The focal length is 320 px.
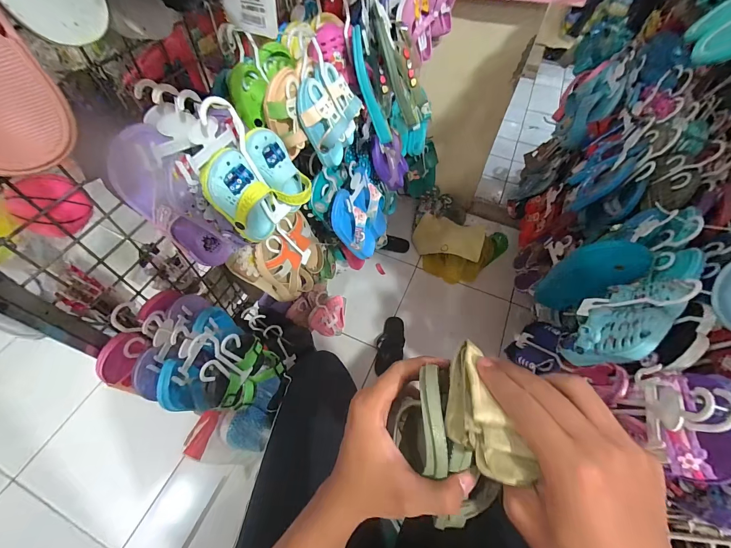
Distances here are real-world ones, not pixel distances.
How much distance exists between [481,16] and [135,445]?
5.968 feet

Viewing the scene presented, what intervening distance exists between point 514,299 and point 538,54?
1891 mm

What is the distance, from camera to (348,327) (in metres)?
1.143

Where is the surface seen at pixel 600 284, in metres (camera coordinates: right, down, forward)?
(0.417, 0.018, 0.564)

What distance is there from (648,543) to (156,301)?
2.149ft

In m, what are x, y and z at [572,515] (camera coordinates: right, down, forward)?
(0.112, 0.130, 0.171)

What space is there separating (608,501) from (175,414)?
5.138 ft

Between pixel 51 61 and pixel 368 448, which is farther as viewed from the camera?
pixel 51 61

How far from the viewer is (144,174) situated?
1.315 feet

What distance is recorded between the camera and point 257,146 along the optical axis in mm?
389

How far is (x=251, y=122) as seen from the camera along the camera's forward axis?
509mm

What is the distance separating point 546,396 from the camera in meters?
0.210

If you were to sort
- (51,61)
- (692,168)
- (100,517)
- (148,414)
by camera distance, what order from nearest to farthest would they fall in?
(51,61) → (692,168) → (100,517) → (148,414)

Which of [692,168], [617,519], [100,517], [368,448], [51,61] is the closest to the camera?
[617,519]

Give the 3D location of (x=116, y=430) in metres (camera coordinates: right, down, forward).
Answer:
(-0.886, 0.555, 1.129)

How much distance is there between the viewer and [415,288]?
1.260 m

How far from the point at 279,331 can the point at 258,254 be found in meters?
0.272

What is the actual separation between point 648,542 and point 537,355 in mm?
606

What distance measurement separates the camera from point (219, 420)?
2.225 feet

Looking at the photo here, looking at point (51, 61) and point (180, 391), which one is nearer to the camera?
point (51, 61)

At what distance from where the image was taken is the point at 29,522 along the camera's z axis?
91.4cm

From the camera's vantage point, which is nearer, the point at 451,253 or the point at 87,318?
the point at 87,318

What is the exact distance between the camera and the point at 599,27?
3.057 ft
